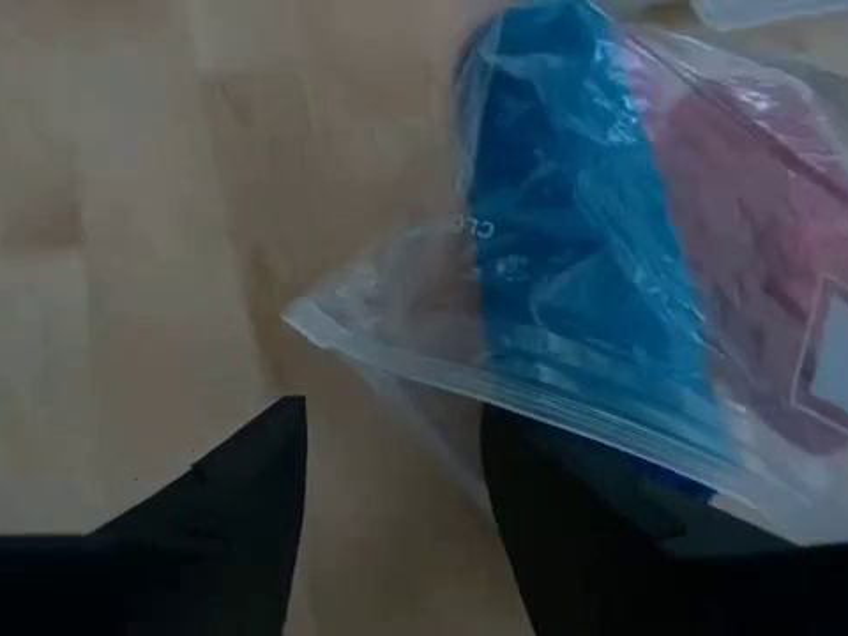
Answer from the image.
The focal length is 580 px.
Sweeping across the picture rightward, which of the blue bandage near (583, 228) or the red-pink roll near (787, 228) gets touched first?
the blue bandage

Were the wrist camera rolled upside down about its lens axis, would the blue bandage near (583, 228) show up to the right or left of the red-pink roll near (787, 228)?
right

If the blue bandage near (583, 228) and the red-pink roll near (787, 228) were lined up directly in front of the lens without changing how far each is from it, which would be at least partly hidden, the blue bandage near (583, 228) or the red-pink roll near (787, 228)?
the red-pink roll

